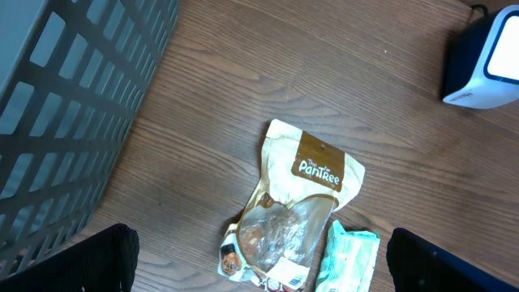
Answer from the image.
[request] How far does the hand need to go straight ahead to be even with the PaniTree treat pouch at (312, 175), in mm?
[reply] About 211 millimetres along the axis.
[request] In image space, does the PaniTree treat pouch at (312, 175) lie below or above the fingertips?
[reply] The PaniTree treat pouch at (312, 175) appears above the fingertips in the 2D image.
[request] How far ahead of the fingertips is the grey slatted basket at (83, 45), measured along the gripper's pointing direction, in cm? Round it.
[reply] Something like 10 centimetres.
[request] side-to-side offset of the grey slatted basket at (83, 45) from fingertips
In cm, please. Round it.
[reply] 11 centimetres left, roughly.
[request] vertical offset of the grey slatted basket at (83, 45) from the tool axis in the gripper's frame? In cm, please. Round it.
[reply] Move the gripper 6 centimetres up.
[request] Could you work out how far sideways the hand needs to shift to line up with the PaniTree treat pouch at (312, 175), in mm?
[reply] Estimate: 65 millimetres right.
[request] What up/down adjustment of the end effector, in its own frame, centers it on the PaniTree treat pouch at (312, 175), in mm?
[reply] You'd move 106 millimetres down.
